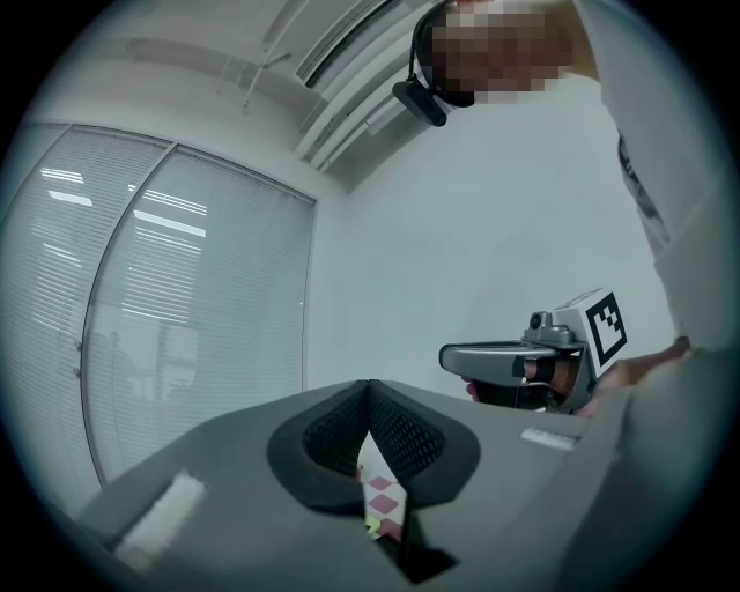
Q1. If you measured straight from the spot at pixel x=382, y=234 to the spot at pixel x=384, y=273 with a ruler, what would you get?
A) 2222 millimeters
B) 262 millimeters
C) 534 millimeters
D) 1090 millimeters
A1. B) 262 millimeters

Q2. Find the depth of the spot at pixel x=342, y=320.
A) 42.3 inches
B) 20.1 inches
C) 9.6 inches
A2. A) 42.3 inches

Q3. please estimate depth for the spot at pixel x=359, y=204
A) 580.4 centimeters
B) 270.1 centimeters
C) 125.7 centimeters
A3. C) 125.7 centimeters

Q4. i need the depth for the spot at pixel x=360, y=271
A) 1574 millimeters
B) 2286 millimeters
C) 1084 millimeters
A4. C) 1084 millimeters

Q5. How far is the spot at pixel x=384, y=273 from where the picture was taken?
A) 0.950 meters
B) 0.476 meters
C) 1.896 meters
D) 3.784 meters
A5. A) 0.950 meters

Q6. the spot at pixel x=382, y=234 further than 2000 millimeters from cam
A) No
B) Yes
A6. A) No

